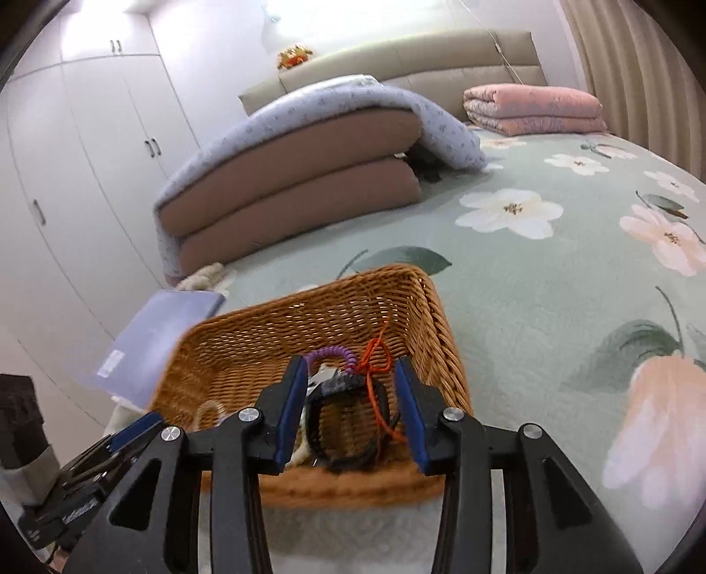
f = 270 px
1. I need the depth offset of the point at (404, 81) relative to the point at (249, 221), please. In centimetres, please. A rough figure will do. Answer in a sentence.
From the camera, the point at (404, 81) is more distant than the point at (249, 221) by 60 centimetres.
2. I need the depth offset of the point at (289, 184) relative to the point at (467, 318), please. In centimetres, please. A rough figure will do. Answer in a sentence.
From the camera, the point at (289, 184) is more distant than the point at (467, 318) by 26 centimetres.
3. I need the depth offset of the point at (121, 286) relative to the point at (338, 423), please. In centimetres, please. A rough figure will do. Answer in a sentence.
From the camera, the point at (121, 286) is more distant than the point at (338, 423) by 71 centimetres.
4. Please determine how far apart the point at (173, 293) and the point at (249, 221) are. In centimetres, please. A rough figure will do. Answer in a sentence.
In the real scene, the point at (173, 293) and the point at (249, 221) are separated by 22 centimetres, point to point.
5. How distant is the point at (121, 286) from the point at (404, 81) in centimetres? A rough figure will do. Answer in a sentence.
The estimated distance from the point at (121, 286) to the point at (404, 81) is 177 centimetres.
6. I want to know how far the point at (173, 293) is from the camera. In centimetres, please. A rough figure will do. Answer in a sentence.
The distance between the camera and the point at (173, 293) comes out to 46 centimetres.
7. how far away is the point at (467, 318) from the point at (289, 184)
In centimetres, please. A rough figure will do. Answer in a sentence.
In the real scene, the point at (289, 184) and the point at (467, 318) are separated by 43 centimetres, point to point.
